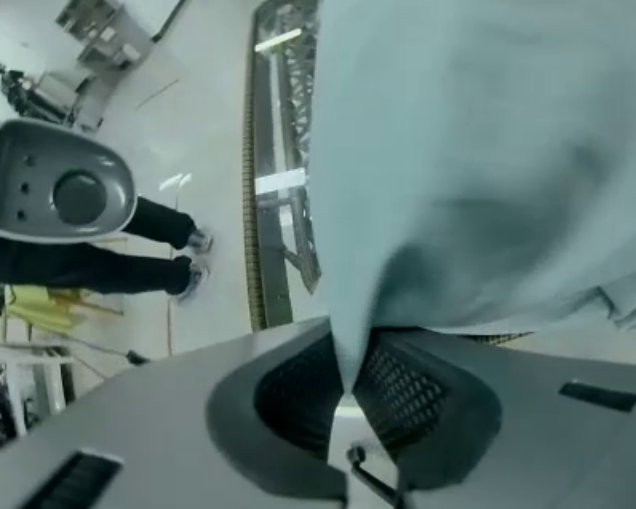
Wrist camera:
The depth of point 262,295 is 0.241 m.
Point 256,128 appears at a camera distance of 0.276 m.
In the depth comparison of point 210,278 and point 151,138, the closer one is point 210,278.
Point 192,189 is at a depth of 1.292 m.
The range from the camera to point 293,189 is 0.253 m.
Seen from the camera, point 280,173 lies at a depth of 0.261 m.
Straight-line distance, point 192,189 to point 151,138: 0.873 m.
